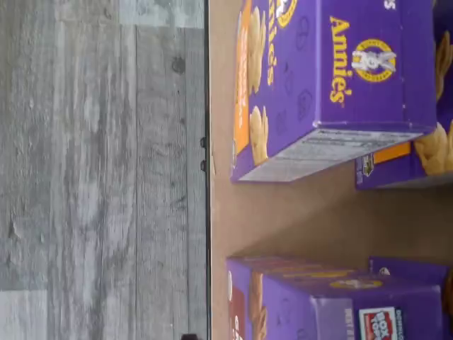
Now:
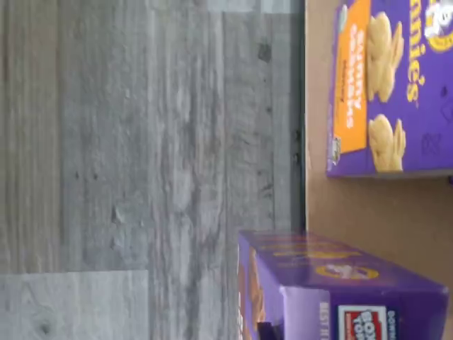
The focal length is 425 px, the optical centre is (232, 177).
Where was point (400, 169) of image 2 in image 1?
[266, 156]
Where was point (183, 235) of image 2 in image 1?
[88, 251]
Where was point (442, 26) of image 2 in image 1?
[284, 3]
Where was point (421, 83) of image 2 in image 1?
[274, 64]
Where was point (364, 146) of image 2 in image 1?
[247, 141]
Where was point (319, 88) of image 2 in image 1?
[222, 95]
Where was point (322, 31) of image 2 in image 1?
[224, 40]
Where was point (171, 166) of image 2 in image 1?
[77, 178]
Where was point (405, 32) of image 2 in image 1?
[266, 19]
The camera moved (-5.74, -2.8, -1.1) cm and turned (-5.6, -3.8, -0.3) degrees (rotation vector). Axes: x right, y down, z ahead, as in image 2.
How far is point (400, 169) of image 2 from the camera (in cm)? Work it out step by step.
In image 1: (266, 156)
Lens distortion: small
Corrected for the turn = (266, 156) rotated by (5.6, 3.8, 0.3) degrees = (295, 114)
Shift in x = 295 − 400 = -105 px
Pixels from centre = 295 − 232 = 63 px
Depth = (focal length × move right − pixels from centre × move ahead) ÷ shift = (425 × (-5.74) − 63 × (-1.1)) ÷ (-105) = (-2439.5 − (-69.3)) ÷ (-105) = -2370.2 ÷ (-105) = 22.6 cm
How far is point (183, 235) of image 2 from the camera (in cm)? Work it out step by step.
In image 1: (88, 251)
Lens distortion: small
Corrected for the turn = (88, 251) rotated by (5.6, 3.8, 0.3) degrees = (120, 207)
Shift in x = 120 − 183 = -63 px
Pixels from centre = 120 − 232 = -112 px
Depth = (focal length × move right − pixels from centre × move ahead) ÷ shift = (425 × (-5.74) − (-112) × (-1.1)) ÷ (-63) = (-2439.5 − 123.2) ÷ (-63) = -2562.7 ÷ (-63) = 40.7 cm
